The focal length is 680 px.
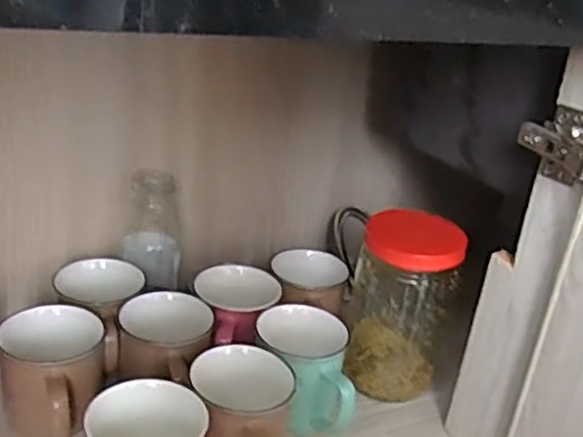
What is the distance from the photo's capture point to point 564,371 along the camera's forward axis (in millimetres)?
506

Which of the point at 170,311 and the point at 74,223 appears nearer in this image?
the point at 170,311

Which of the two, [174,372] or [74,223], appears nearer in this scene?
[174,372]

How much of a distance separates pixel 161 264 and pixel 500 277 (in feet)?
1.22

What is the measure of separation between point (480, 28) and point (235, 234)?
507mm

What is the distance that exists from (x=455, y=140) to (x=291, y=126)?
8.66 inches

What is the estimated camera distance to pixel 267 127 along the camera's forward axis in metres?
0.77

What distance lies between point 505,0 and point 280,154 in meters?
0.47

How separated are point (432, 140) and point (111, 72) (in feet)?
1.02

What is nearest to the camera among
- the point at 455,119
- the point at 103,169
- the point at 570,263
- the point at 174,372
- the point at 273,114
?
the point at 570,263

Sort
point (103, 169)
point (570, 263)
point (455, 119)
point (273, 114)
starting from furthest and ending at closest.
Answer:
point (273, 114) > point (103, 169) > point (455, 119) > point (570, 263)

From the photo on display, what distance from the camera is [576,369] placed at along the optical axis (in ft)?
1.63

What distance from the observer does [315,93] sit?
30.84 inches

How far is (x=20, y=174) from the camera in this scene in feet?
2.15

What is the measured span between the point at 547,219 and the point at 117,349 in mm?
383

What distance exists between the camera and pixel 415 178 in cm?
89.5

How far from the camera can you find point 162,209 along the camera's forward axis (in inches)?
28.11

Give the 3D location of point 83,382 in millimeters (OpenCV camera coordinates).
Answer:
(-173, 136, 568)

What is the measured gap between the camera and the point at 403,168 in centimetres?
88.6

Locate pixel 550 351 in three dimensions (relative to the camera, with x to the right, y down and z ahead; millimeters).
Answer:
(197, 101, 522)

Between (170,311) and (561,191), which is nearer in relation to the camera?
(561,191)

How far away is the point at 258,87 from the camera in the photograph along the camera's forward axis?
735mm

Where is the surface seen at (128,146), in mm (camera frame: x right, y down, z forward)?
(-164, -73, 691)
